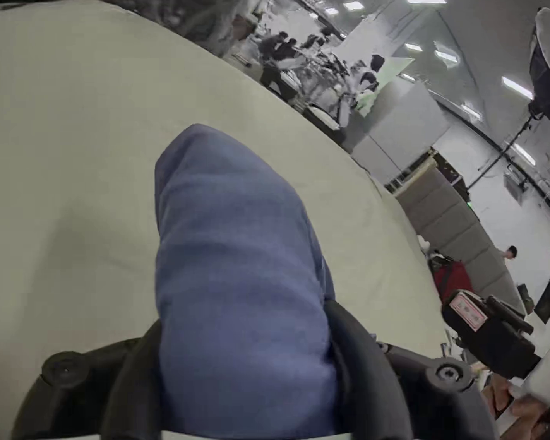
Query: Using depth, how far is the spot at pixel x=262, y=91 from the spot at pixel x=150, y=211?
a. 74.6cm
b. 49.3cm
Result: a.
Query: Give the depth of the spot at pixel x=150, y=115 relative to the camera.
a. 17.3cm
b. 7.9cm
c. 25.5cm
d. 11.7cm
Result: c.
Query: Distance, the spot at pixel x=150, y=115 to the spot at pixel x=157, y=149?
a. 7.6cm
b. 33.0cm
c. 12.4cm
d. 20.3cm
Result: a.
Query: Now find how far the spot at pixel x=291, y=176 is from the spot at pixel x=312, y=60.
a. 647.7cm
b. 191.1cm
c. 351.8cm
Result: c.
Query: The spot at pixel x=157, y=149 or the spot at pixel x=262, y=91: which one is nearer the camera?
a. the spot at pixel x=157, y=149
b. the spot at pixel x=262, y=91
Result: a.
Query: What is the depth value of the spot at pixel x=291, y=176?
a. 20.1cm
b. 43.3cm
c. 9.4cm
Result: b.
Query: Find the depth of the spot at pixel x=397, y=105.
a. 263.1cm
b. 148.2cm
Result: a.
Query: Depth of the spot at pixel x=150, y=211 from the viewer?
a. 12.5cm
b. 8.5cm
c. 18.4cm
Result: c.
